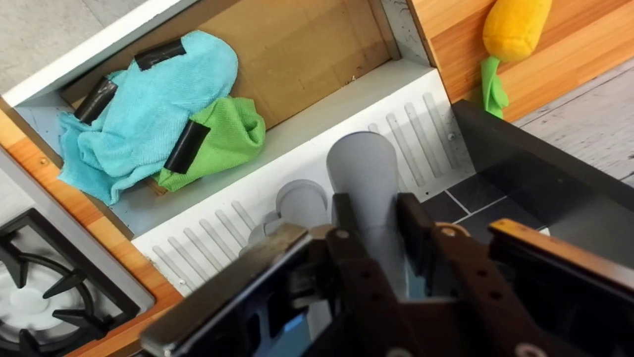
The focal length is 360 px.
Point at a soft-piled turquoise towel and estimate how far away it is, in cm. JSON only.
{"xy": [117, 149], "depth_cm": 34.0}
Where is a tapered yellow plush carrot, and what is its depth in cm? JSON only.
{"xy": [516, 19], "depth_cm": 27.9}
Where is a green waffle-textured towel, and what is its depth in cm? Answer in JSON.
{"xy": [234, 139], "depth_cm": 32.8}
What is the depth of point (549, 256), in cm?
10.7
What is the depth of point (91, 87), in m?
0.367
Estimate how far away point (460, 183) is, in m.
0.358
